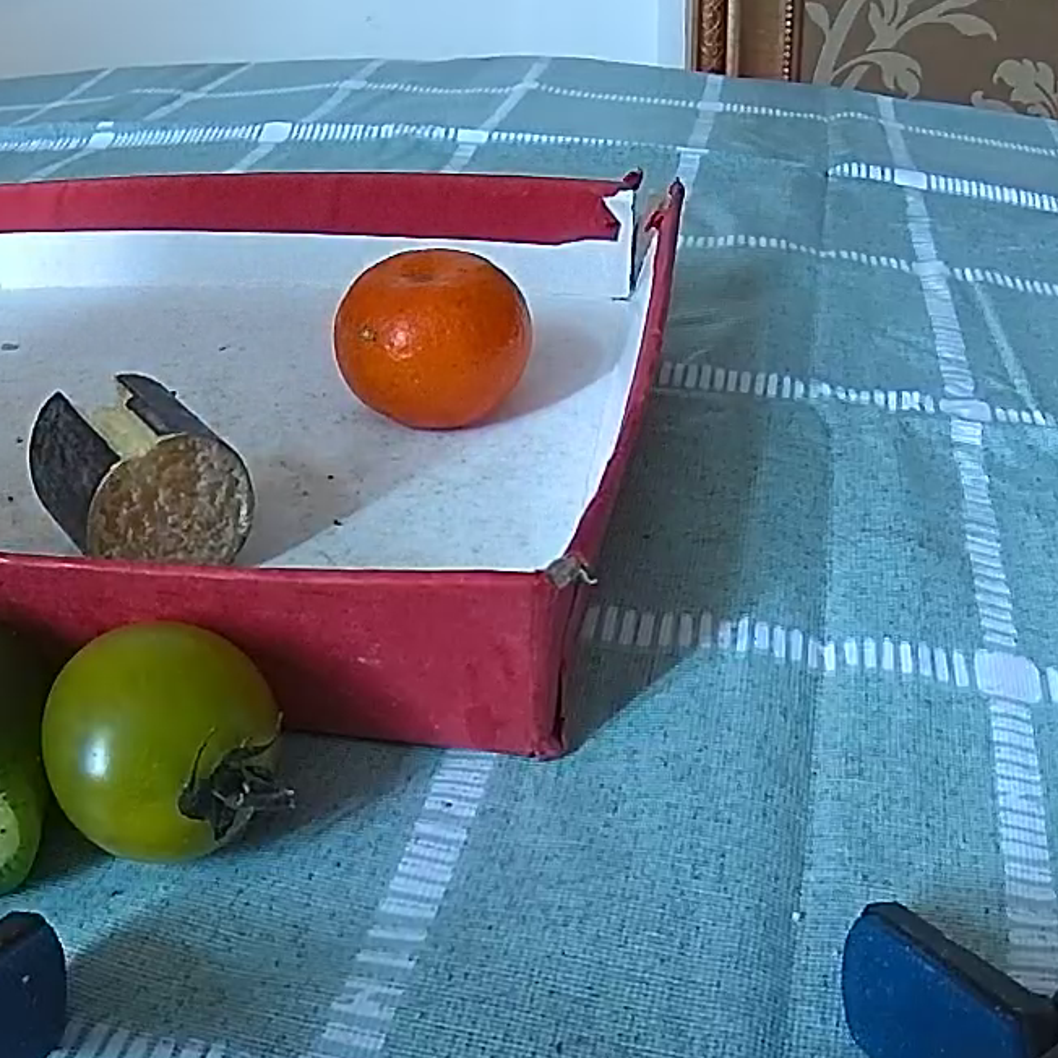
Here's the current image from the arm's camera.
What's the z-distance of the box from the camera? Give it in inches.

6.8 in.

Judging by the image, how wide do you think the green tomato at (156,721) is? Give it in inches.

1.3 in.

